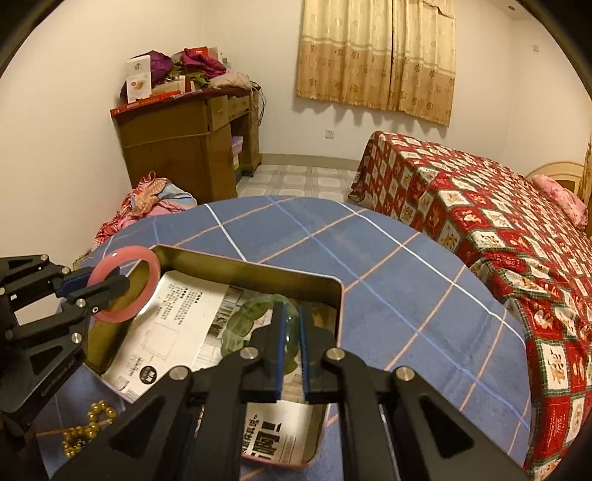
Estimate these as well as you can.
the spot at pixel (x=268, y=169) depth value (metres): 2.1
nearer of the spot at pixel (x=215, y=147) and the spot at pixel (x=372, y=87): spot at pixel (x=215, y=147)
lens-to-spot at pixel (x=404, y=121) distance (metres): 1.7
the spot at pixel (x=221, y=125) observed depth (metres): 1.0
closest between the spot at pixel (x=367, y=172) and the spot at pixel (x=301, y=142): spot at pixel (x=367, y=172)
Euclidean distance the spot at pixel (x=301, y=142) to the spot at pixel (x=268, y=169) (metres): 0.4
